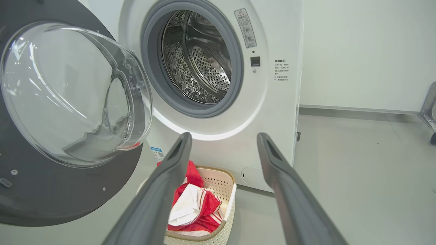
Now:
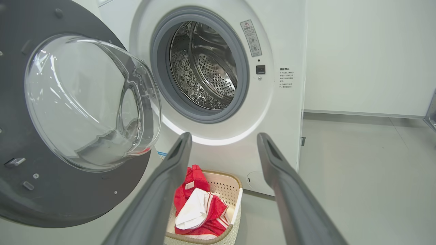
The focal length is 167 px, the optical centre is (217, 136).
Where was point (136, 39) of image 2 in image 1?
[126, 29]
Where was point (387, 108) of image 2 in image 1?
[382, 104]
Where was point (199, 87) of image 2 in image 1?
[193, 81]
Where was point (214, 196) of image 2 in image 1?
[207, 191]
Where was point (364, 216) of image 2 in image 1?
[357, 211]
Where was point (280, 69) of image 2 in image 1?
[275, 61]
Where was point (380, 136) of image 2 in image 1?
[375, 132]
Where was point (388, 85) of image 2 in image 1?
[384, 81]
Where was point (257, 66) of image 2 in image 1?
[252, 58]
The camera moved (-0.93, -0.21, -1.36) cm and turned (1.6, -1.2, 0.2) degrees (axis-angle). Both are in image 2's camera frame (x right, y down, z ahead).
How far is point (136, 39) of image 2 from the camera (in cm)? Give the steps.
Match in image 1: (126, 29)
Lens distortion: small
With the camera's turn undone = (126, 29) rotated by (-1.6, 1.2, -0.2) degrees = (132, 37)
Shift in x = 132 - 136 = -4 px, too small to triangulate
Estimated depth ≈ 53.9 cm
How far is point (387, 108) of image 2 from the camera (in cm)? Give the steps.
Match in image 1: (382, 104)
Lens distortion: too large to triangulate
Estimated depth ≈ 85.1 cm
